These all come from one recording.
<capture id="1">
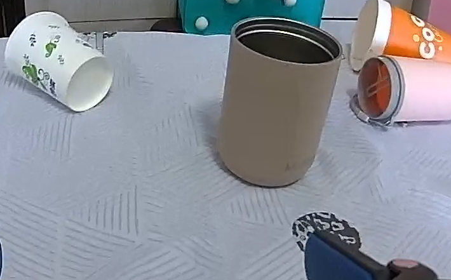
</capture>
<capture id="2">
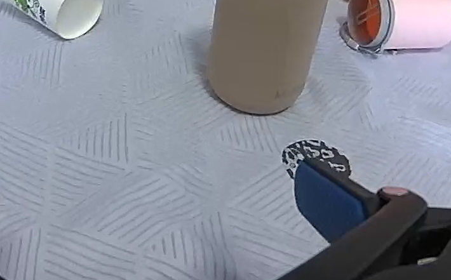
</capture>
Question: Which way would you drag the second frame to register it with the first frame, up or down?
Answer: down

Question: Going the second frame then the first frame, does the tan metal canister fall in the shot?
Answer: yes

